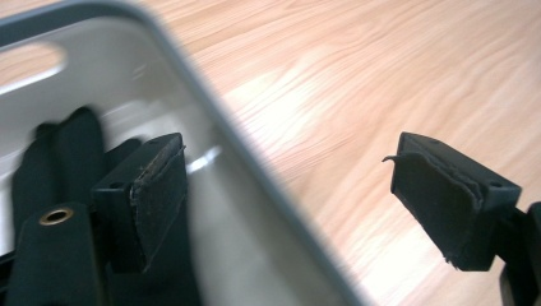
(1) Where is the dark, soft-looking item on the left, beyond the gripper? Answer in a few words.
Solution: In the pale container
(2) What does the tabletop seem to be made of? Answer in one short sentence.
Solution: It seems to be made of light wood or a wood-look laminate.
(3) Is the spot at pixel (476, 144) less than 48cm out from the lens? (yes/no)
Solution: Yes
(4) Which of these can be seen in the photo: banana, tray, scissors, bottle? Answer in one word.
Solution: Tray
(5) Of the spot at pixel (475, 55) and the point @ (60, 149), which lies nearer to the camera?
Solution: The point @ (60, 149)
